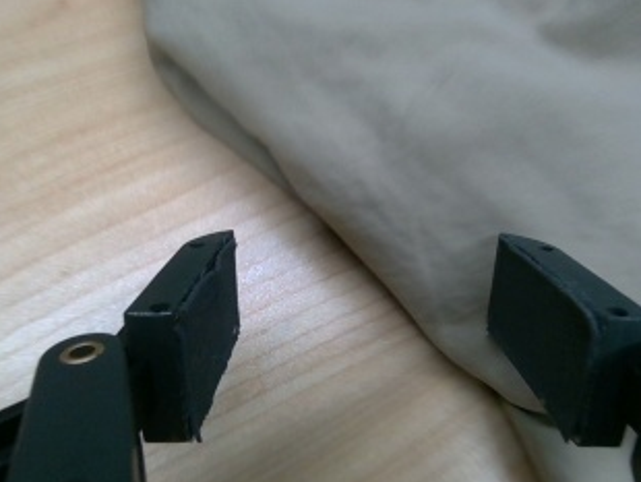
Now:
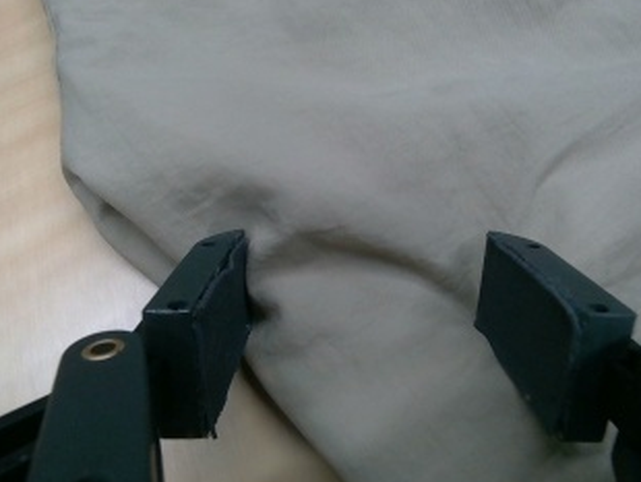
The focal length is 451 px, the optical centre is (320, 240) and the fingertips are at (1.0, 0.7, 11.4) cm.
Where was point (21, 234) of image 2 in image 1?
[143, 187]
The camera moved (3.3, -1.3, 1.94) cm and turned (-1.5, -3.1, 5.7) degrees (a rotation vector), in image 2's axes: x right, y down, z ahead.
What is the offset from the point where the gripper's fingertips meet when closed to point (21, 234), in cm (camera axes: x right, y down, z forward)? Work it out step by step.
Same point in image 1: (143, 187)
Lens distortion: small
Corrected for the turn = (143, 187) rotated by (1.5, 3.1, -5.7) degrees = (165, 193)
Disparity in x = 165 − 21 = 144 px
Pixels from centre = 165 − 320 = -155 px
Depth = (focal length × move right − pixels from centre × move ahead) / disparity = (451 × 3.3 − (-155) × 1.94) / 144 = (1488.3 − (-300.7)) / 144 = 1789 / 144 = 12.4 cm
Right of the camera = (x − centre x) × depth / focal length = (21 − 320) × 12.4 / 451 = -8.2 cm
Down from the camera = (y − centre y) × depth / focal length = (234 − 240) × 12.4 / 451 = -0.2 cm
Offset = (right, down, depth) − fingertips = (-8.2, -0.2, 12.4) − (1.0, 0.7, 11.4) = (-9.2, -0.9, 1.0) cm
Would closing now pinch that exact spot? no
